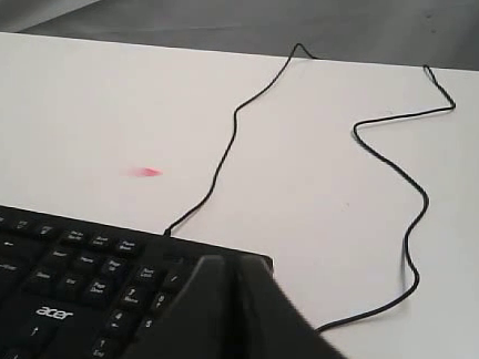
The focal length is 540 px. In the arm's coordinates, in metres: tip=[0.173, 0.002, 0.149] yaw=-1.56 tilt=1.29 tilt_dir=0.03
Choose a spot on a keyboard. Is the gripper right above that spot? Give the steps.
Keyboard: at (16, 287)
Going straight down, the gripper lands: below the picture
Error right in the picture ≈ -0.130 m
Error up in the picture ≈ 0.148 m
Picture right, in the arm's axes = (cos(yaw), sin(yaw)) = (cos(-1.56), sin(-1.56)) = (0.011, -1.000)
Picture up, in the arm's axes = (-sin(yaw), cos(yaw)) = (1.000, 0.011)
Move = error right × picture right + error up × picture up = -0.130 × (0.011, -1.000) + 0.148 × (1.000, 0.011) = (0.147, 0.132) m
New position = tip + move = (0.173, 0.002) + (0.147, 0.132) = (0.320, 0.134) m
Length of the move = √(0.147² + 0.132²) = 0.198 m
Lined up (within 0.02 m)? 0.198 ≥ 0.02, so no
